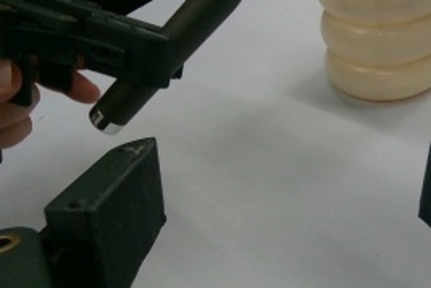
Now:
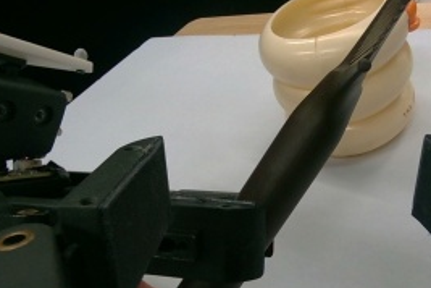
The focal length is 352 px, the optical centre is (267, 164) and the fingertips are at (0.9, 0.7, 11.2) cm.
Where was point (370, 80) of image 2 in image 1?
[415, 24]
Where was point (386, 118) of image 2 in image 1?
[422, 69]
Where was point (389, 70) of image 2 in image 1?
out of view
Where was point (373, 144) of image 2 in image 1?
[405, 92]
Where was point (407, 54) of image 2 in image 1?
out of view
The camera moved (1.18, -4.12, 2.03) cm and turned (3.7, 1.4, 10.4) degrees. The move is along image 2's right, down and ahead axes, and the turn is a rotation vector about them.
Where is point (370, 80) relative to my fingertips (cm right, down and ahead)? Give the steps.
Match in image 1: (415, 24)
Lens distortion: small
Without the rotation = (415, 24) rotated by (-3.7, -1.4, -10.4) degrees = (377, 28)
Parallax in y = 28 - 80 = -52 px
Pixels from centre = 28 - 164 = -136 px
Depth = (focal length × move down - pixels from centre × move ahead) / parallax = (352 × (-4.12) - (-136) × 2.03) / (-52) = (-1450.24 - (-276.08)) / (-52) = -1174.16 / (-52) = 22.6 cm
Right of the camera = (x - centre x) × depth / focal length = (370 - 267) × 22.6 / 352 = 6.6 cm
Down from the camera = (y - centre y) × depth / focal length = (80 - 164) × 22.6 / 352 = -5.4 cm
Offset = (right, down, depth) - fingertips = (6.6, -5.4, 22.6) - (0.9, 0.7, 11.2) = (5.7, -6.1, 11.4) cm
Between the fingers? no
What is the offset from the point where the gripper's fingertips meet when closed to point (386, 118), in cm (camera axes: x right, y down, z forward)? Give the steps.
Match in image 1: (422, 69)
Lens distortion: small
Without the rotation = (422, 69) rotated by (-3.7, -1.4, -10.4) degrees = (392, 69)
Parallax in y = 69 - 118 = -49 px
Pixels from centre = 69 - 164 = -95 px
Depth = (focal length × move down - pixels from centre × move ahead) / parallax = (352 × (-4.12) - (-95) × 2.03) / (-49) = (-1450.24 - (-192.85)) / (-49) = -1257.39 / (-49) = 25.7 cm
Right of the camera = (x - centre x) × depth / focal length = (386 - 267) × 25.7 / 352 = 8.7 cm
Down from the camera = (y - centre y) × depth / focal length = (118 - 164) × 25.7 / 352 = -3.4 cm
Offset = (right, down, depth) - fingertips = (8.7, -3.4, 25.7) - (0.9, 0.7, 11.2) = (7.8, -4.1, 14.5) cm
Between the fingers? no
